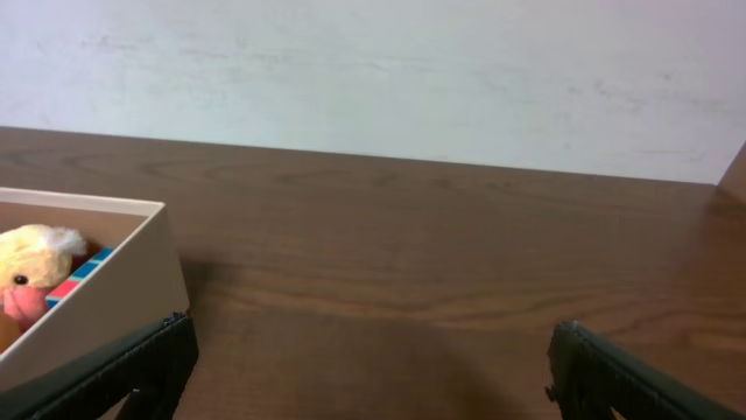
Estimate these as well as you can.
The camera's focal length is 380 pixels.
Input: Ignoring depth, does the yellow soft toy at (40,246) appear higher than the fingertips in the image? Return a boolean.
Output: True.
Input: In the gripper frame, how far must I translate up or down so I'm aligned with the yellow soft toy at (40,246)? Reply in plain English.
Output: The gripper should go 5.2 centimeters down.
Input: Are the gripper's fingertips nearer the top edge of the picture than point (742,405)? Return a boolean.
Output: True.
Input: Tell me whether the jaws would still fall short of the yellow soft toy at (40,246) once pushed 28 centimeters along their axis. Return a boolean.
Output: False
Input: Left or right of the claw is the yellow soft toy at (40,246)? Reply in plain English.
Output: Hmm, left.
